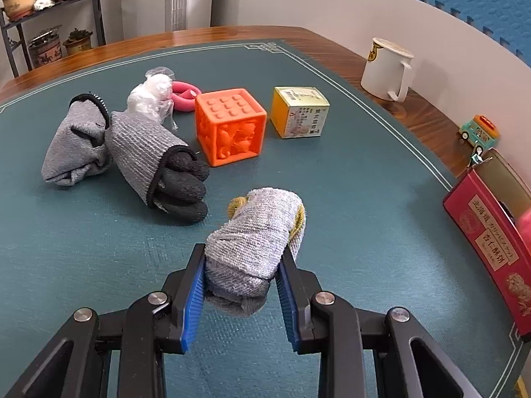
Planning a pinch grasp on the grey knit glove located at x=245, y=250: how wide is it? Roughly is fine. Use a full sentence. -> The grey knit glove located at x=245, y=250 is roughly 3 cm across.
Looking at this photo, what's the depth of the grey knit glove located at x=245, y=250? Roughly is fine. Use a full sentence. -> The grey knit glove located at x=245, y=250 has a depth from the camera of 10 cm.
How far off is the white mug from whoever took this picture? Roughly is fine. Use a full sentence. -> Looking through the camera, the white mug is about 37 cm away.
